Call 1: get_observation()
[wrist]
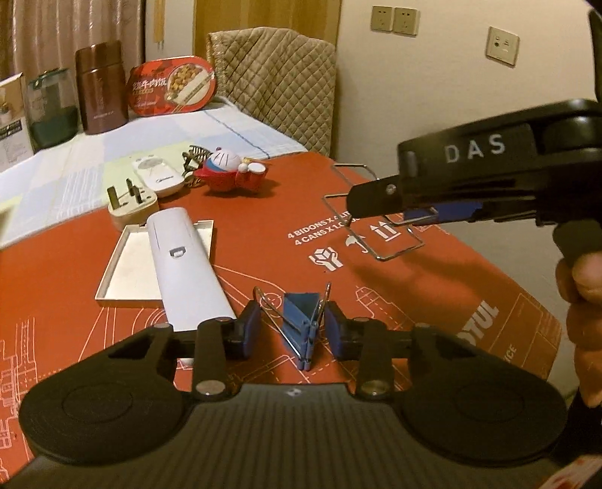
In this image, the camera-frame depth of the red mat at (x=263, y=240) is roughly 9.4 inches.
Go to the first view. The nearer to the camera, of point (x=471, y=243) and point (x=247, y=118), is point (x=247, y=118).
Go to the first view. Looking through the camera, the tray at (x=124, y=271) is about 7.7 inches away.
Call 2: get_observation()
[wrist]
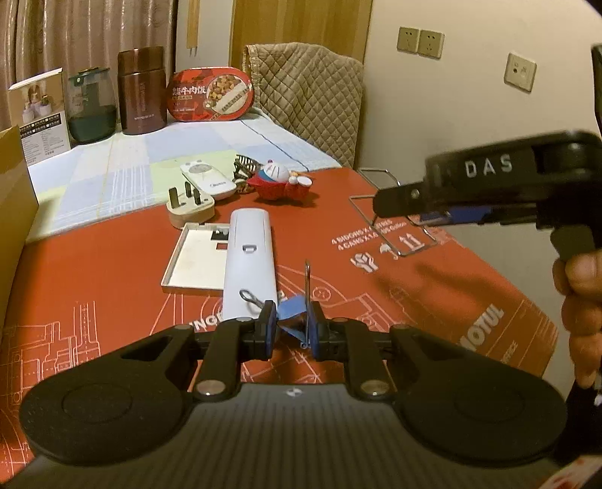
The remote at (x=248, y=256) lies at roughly 8.7 inches from the camera.
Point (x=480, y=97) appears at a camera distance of 22.7 inches.
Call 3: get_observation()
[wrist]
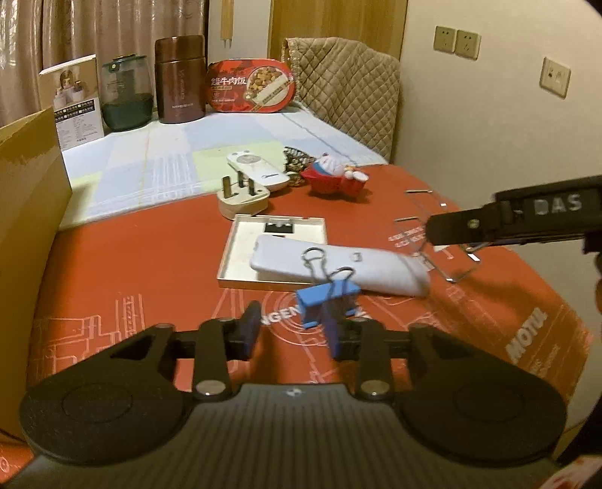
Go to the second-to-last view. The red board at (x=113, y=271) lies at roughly 8.7 inches from the camera.
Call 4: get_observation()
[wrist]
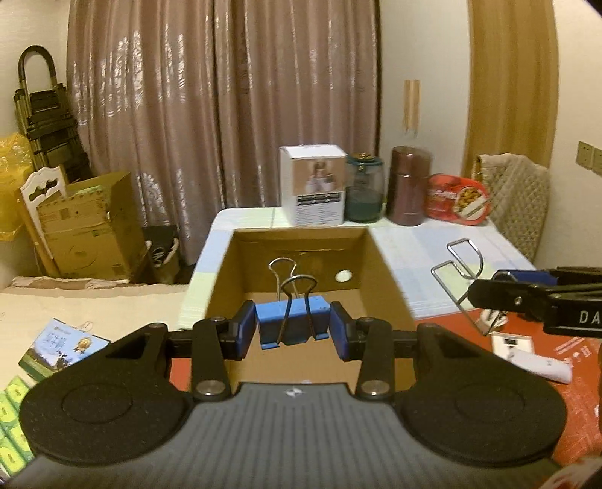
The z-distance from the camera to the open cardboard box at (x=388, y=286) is 13.6 inches.
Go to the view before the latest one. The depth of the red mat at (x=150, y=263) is 8.8 inches.
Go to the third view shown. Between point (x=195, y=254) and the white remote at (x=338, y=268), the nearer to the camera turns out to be the white remote at (x=338, y=268).
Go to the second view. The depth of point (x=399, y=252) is 11.0 inches.
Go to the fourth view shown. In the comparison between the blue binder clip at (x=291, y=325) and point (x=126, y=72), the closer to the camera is the blue binder clip at (x=291, y=325).
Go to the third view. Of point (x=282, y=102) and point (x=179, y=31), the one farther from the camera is point (x=179, y=31).
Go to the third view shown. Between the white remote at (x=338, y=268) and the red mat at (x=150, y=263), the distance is 6.3 inches.
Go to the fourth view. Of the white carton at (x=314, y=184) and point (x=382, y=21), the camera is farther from point (x=382, y=21).
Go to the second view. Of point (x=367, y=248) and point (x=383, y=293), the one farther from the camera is point (x=367, y=248).
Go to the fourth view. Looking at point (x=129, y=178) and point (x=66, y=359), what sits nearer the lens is point (x=66, y=359).
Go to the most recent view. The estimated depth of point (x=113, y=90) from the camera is 48.5 inches.
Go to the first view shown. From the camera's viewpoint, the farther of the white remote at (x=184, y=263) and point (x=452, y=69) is point (x=452, y=69).
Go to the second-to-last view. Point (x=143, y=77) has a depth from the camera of 18.4 inches.
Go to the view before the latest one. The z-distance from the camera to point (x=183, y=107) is 20.4 inches.
